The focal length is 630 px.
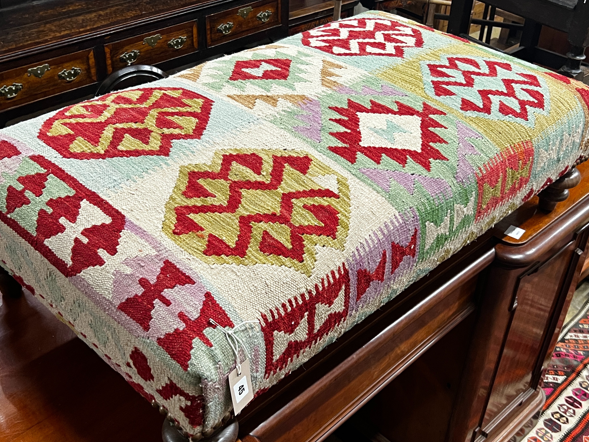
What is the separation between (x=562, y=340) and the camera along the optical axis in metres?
1.65

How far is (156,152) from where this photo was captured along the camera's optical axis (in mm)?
640

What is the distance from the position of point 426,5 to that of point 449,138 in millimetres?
2362

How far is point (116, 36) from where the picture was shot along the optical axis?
5.93 ft

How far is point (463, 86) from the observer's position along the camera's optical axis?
81 cm

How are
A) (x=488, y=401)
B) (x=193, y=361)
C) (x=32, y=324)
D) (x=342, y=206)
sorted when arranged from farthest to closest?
1. (x=488, y=401)
2. (x=32, y=324)
3. (x=342, y=206)
4. (x=193, y=361)

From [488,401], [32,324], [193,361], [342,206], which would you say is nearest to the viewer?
[193,361]

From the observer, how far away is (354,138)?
690 mm

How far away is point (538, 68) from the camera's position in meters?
0.89

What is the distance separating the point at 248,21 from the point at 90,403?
173 cm

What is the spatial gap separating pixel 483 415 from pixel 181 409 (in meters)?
0.82

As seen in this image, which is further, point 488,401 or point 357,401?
point 488,401

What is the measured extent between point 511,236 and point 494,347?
232mm

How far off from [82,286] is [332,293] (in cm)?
21

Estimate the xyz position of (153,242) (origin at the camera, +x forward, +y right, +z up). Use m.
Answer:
(0.53, -0.12, -0.02)

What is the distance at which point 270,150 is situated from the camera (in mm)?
663

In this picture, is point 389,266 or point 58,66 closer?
point 389,266

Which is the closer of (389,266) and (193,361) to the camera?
(193,361)

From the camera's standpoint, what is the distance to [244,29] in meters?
2.16

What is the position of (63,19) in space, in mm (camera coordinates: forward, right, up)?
(1808, -653, 572)

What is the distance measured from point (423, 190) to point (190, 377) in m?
0.31

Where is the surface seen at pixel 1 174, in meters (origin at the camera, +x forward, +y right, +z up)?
(0.61, -0.28, 0.04)

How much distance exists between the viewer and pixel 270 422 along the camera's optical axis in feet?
2.05
